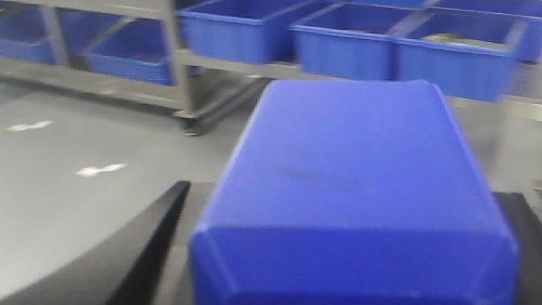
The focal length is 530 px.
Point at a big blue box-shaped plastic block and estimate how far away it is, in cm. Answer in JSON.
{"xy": [351, 251], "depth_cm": 7.3}
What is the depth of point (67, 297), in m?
0.072
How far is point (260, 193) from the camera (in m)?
0.082
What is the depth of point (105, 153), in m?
2.221
